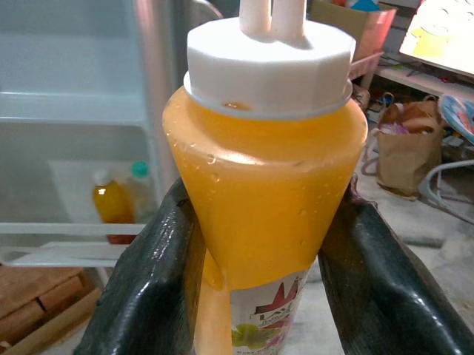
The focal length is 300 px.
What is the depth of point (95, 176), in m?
0.52
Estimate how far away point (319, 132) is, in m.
0.06
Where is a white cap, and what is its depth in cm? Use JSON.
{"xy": [246, 48], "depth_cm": 5.7}
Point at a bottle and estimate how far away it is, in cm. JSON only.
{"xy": [265, 129], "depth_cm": 5.9}
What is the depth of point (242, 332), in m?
0.10
